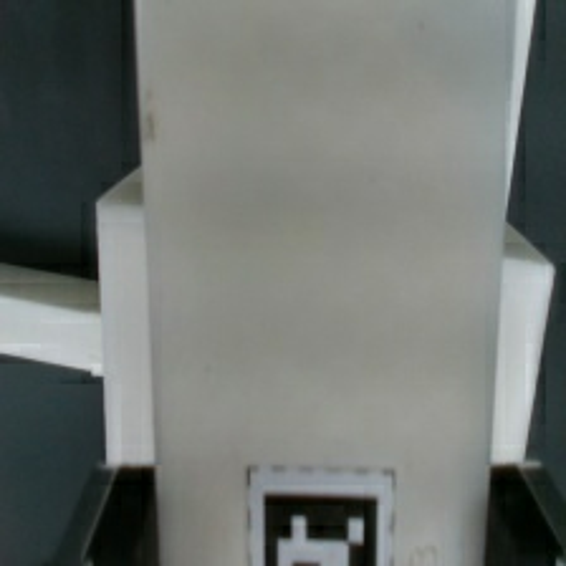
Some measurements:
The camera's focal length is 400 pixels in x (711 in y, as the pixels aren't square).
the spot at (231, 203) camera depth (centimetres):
6.6
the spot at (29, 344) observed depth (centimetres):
21.9
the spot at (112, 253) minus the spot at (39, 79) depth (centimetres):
-12.3
